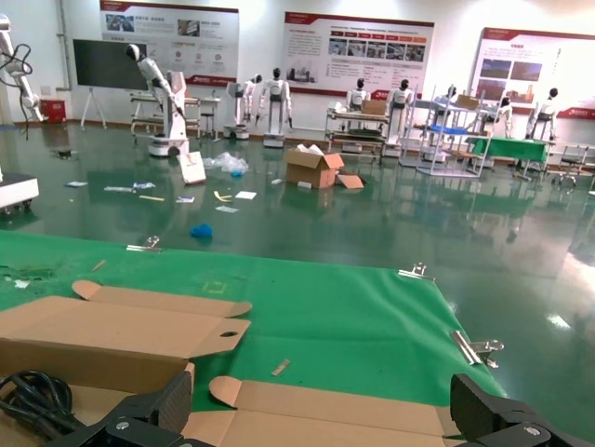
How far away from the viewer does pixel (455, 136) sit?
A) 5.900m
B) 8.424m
A) 5.900m

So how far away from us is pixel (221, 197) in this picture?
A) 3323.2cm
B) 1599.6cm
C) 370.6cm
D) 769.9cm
C) 370.6cm

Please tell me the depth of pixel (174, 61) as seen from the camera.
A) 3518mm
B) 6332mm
B) 6332mm

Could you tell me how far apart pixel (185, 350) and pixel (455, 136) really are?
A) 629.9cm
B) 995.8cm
A) 629.9cm

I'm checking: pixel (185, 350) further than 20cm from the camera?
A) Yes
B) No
A) Yes

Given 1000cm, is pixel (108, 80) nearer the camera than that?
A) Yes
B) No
A) Yes

